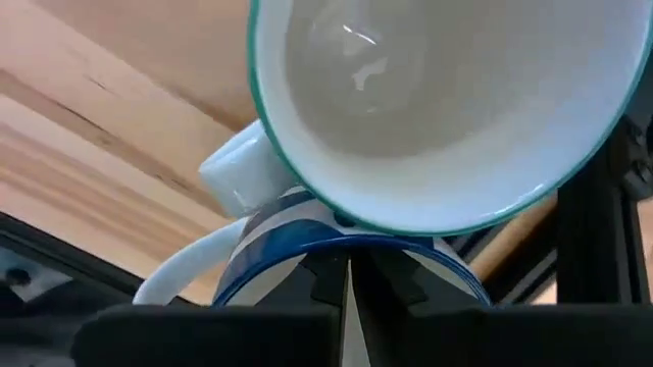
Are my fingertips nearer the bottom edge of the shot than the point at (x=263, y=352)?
no
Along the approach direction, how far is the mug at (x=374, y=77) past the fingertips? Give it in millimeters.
69
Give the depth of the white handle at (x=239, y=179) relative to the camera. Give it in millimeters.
112
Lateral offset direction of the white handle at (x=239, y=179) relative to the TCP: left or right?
left
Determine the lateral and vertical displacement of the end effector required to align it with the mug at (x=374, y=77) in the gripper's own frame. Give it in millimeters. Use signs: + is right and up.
+13, +48
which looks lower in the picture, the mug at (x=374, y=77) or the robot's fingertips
the robot's fingertips
